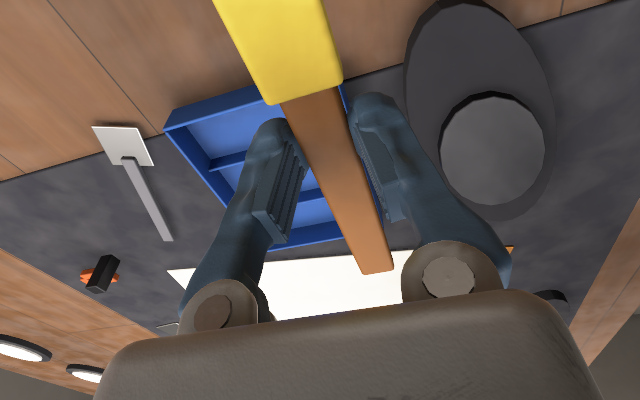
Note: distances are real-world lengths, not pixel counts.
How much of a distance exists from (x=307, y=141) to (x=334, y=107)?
0.015 metres

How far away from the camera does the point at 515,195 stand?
31.7 cm

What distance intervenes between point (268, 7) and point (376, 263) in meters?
0.129

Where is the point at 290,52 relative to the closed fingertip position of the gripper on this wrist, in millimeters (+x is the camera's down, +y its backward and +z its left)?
(-14, 34, 10)

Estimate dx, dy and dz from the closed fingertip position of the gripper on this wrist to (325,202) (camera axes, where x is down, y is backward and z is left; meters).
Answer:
(0.026, -0.238, -0.003)

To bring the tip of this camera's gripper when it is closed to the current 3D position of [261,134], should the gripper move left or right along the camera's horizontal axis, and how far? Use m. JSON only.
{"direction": "left", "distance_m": 0.022}

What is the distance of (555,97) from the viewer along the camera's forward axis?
267 millimetres

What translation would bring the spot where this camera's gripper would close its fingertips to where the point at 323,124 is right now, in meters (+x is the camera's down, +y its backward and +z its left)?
(0.000, 0.014, 0.001)

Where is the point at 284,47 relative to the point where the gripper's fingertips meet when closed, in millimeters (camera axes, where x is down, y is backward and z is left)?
(-15, 35, 11)

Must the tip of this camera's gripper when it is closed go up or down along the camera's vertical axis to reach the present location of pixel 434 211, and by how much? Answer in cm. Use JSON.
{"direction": "down", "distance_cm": 2.6}

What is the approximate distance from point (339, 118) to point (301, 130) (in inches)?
0.50

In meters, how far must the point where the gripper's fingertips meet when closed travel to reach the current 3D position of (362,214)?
0.040

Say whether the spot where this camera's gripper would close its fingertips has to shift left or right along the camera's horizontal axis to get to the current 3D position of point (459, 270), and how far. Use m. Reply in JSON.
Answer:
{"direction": "right", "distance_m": 0.024}

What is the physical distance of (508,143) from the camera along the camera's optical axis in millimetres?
272

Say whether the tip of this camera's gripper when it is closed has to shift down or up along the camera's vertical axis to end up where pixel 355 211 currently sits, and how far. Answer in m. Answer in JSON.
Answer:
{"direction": "down", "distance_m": 0.029}

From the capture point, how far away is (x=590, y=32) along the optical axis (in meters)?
0.231

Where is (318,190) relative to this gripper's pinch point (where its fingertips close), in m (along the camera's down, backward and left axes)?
(0.014, -0.219, 0.004)

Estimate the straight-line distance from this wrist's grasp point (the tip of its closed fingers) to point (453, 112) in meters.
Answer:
0.171

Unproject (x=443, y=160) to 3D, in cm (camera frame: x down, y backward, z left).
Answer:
(-3.3, -28.6, -10.4)

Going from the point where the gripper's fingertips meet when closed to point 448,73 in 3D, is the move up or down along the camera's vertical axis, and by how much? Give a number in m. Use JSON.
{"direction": "up", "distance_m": 0.064}
